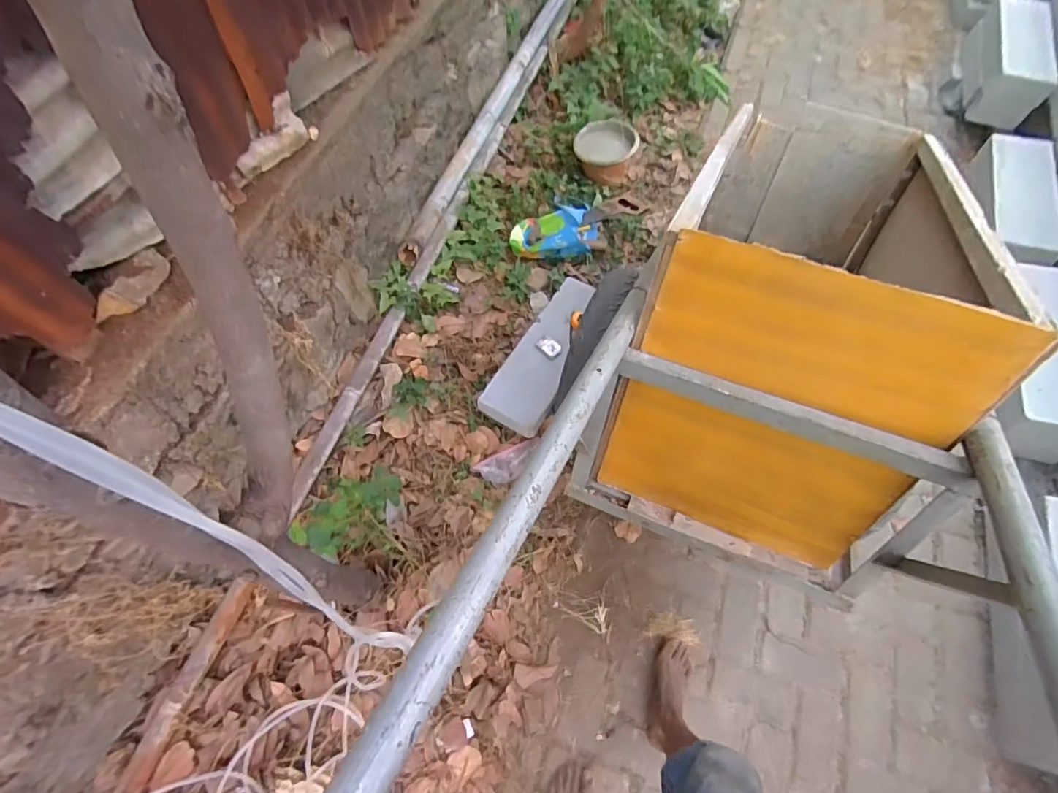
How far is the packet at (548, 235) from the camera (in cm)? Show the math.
Opposite edges: (510, 233), (599, 233)
Actual size ≈ 33.2 cm
Size in pixels = 599 - 510 = 89 px
Focal length ≈ 500 px
Depth = focal length * actual size / size in pixels = 500 * 33.2 / 89 = 186.5 cm
